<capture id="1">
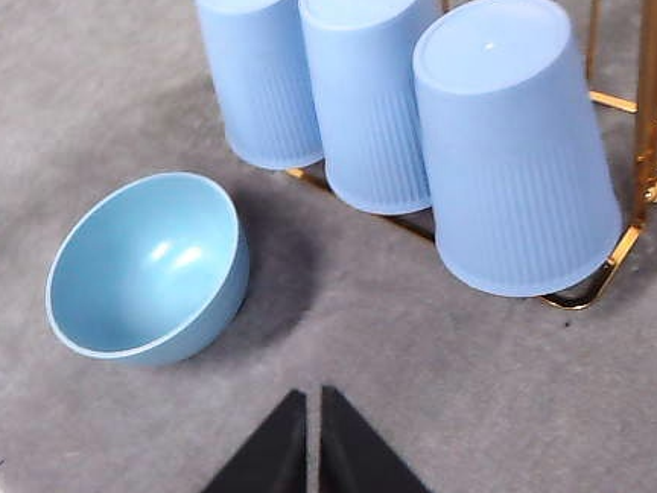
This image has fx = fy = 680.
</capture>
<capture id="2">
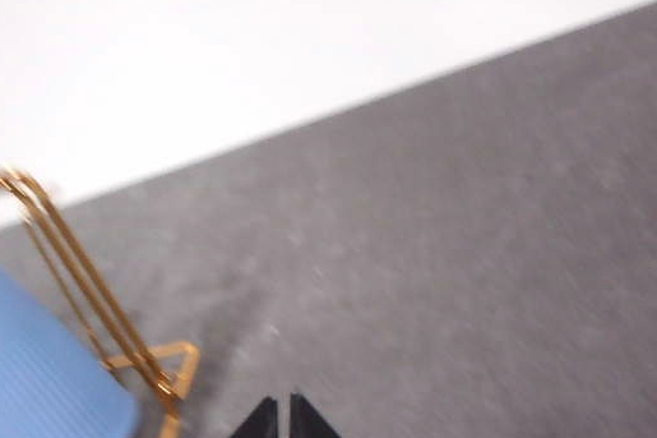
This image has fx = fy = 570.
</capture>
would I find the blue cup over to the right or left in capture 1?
right
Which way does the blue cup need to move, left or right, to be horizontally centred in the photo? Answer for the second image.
right
